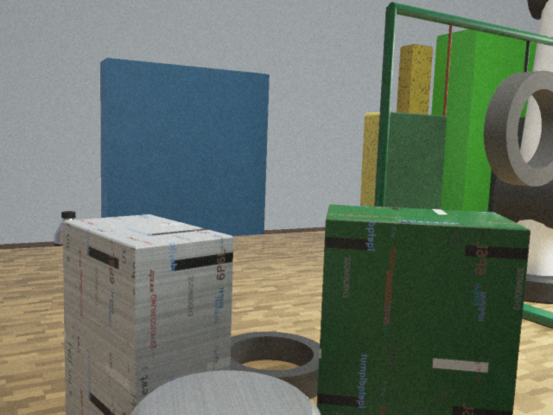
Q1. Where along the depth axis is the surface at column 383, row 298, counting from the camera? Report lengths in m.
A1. 0.276 m

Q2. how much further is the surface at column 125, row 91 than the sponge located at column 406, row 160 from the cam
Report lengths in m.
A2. 2.048 m

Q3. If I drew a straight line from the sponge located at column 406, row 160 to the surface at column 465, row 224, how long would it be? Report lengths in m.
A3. 0.194 m

